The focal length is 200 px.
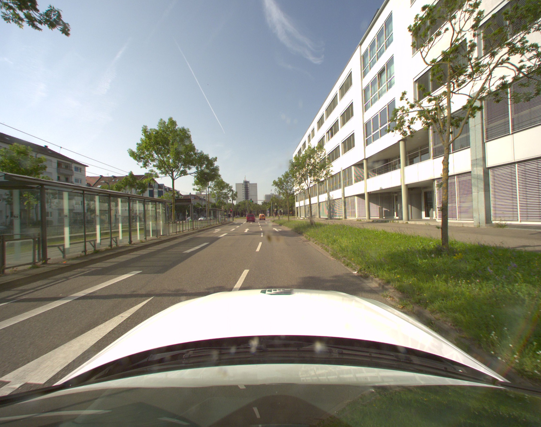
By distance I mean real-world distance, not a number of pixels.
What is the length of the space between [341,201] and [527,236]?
21.2 metres

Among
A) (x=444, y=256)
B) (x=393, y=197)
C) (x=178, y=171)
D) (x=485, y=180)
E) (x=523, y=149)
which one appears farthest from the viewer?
(x=393, y=197)

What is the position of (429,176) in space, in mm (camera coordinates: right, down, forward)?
(10315, -2376, 13430)

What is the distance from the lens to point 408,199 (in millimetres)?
18026

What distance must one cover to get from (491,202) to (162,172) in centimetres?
2317

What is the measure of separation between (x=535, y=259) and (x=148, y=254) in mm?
11123

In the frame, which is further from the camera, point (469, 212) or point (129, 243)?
point (469, 212)

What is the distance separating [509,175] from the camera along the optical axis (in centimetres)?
929

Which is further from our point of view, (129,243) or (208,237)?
(208,237)

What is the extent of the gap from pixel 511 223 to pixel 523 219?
1.31ft

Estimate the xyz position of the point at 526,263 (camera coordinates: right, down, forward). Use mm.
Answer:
(4847, 971, 3890)

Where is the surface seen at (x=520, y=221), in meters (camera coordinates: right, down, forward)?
(11.02, 0.42, 9.07)

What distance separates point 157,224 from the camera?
46.1ft

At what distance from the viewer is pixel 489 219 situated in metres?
10.1

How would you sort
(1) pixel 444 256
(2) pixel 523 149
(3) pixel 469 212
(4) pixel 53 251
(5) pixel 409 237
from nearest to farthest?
(1) pixel 444 256
(4) pixel 53 251
(5) pixel 409 237
(2) pixel 523 149
(3) pixel 469 212

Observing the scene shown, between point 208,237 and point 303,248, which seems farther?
point 208,237

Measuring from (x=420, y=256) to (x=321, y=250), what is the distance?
3.78 m

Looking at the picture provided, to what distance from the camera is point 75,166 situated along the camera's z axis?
1863 inches

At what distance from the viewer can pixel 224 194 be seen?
43.9 m

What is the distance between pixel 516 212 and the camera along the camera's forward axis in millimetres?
9103

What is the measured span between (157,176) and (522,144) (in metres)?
21.1

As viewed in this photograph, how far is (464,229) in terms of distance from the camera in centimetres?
960

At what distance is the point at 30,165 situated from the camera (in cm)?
1634
